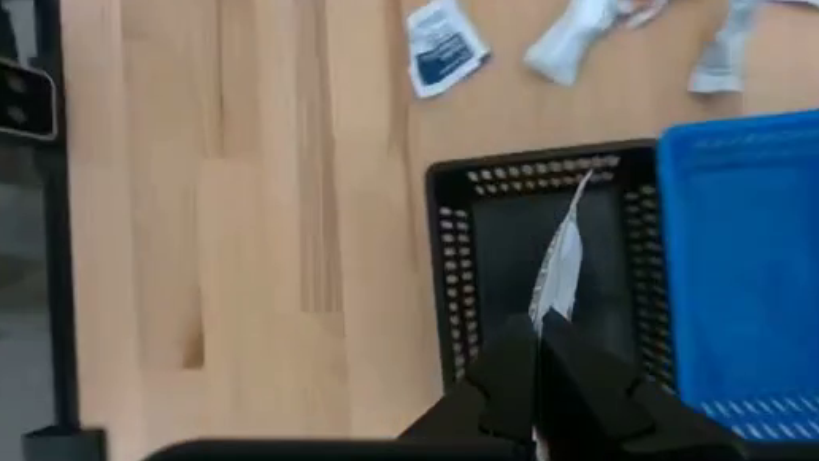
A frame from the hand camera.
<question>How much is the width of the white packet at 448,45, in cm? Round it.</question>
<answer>4 cm</answer>
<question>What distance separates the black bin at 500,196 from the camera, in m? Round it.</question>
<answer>0.28 m</answer>
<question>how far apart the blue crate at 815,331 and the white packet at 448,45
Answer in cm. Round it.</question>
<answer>26 cm</answer>
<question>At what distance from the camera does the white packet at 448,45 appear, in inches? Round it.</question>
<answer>12 in</answer>
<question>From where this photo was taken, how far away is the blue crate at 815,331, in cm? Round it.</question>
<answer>27 cm</answer>
